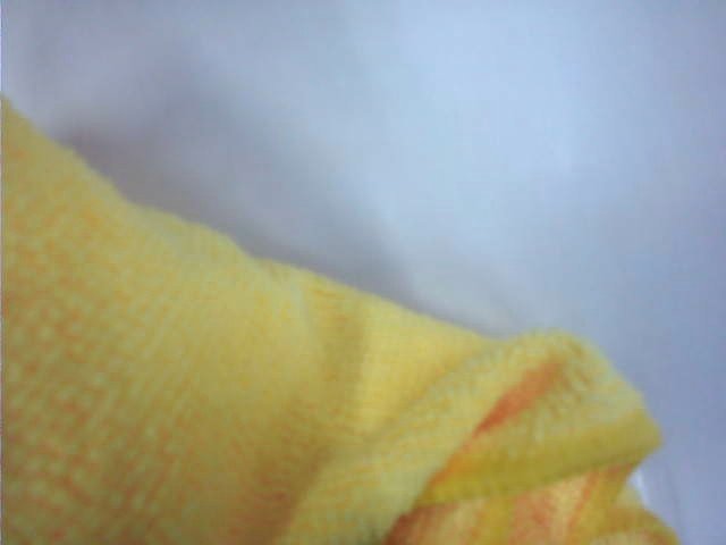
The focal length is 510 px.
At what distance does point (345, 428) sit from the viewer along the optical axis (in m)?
0.089

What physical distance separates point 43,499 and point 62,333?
20 millimetres

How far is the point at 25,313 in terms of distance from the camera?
6.6 cm

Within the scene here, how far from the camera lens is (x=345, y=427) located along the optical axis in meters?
0.089

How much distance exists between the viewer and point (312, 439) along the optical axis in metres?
0.087

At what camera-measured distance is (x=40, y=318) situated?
6.6cm

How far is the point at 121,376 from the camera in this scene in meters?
0.069

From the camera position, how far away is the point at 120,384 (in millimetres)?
69

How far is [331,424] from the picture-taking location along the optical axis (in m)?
0.089

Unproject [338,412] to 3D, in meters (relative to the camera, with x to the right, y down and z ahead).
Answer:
(-0.006, 0.024, 0.090)

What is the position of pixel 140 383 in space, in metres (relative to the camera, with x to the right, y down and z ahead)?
(-0.031, 0.015, 0.070)

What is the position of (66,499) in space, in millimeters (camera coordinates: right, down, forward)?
(-38, 28, 65)

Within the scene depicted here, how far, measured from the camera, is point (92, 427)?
0.218 ft
